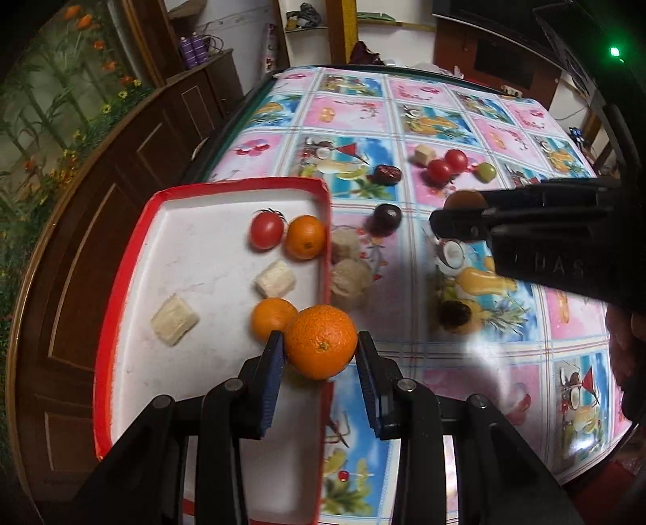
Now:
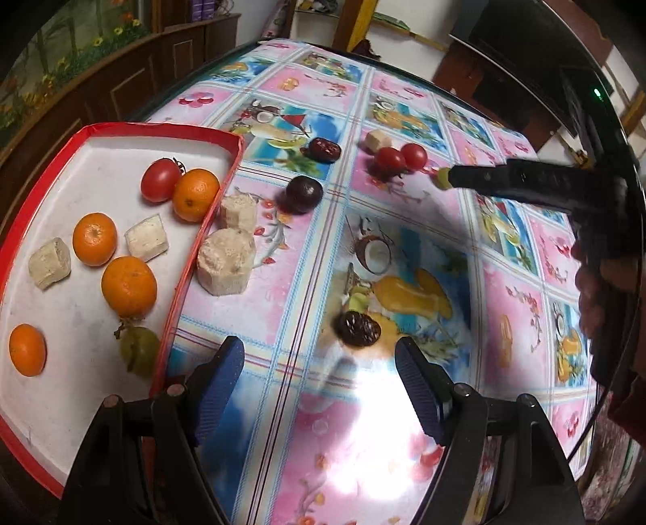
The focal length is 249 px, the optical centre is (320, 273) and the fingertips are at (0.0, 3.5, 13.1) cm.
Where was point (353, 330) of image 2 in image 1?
[452, 315]
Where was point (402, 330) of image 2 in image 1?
[484, 307]
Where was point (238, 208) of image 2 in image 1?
[346, 242]
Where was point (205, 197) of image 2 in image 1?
[318, 238]
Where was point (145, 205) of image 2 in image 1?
[254, 252]
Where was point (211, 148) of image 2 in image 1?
[295, 193]
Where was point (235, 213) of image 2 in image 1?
[346, 246]
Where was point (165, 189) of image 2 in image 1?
[274, 236]
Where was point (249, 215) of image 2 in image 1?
[355, 245]
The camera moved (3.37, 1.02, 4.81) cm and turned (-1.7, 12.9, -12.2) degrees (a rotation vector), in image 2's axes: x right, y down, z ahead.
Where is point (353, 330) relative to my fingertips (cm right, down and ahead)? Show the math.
Match in image 1: (452, 315)
Lens distortion: too large to triangulate
Estimated depth ≈ 14.1 cm
Right of the camera = (x - centre x) × depth / focal length = (353 - 320) × 14.1 / 249 = 1.9 cm
Down from the camera = (y - centre y) × depth / focal length = (330 - 273) × 14.1 / 249 = 3.2 cm
Offset = (right, down, depth) - fingertips = (1.9, 3.2, 14.1) - (0.0, 3.5, 13.1) = (1.9, -0.3, 1.0) cm
Would closing now pinch that exact spot? maybe
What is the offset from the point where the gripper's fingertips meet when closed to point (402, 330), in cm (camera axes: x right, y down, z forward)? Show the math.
Match in image 1: (484, 307)
Lens distortion: too large to triangulate
Estimated depth ≈ 16.0 cm
Right of the camera ≈ 5.6 cm
Down from the camera ≈ 3.9 cm
Offset = (right, down, depth) - fingertips = (5.6, 3.9, 16.0) - (0.0, 3.5, 13.1) = (5.6, 0.4, 2.9) cm
Would closing now pinch that exact spot? no
